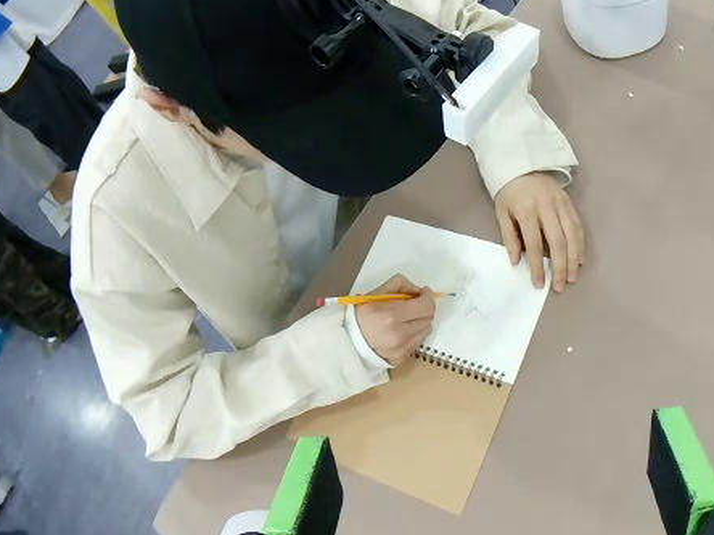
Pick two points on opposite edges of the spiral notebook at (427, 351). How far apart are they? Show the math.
True span ≈ 27.9 cm
Opposite edges: (372, 477), (477, 239)
Span in pixels = √((477 − 372)² + (477 − 239)²) = 260 px
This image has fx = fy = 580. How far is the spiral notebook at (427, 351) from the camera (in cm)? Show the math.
Distance = focal length × true span / span in pixels = 580 × 27.9 / 260 = 62.2 cm
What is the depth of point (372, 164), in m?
0.381
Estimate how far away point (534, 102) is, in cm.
65.8
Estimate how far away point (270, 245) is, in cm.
64.6
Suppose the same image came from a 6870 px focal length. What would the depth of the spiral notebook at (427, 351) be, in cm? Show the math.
Distance = focal length × true span / span in pixels = 6870 × 27.9 / 260 = 737.2 cm
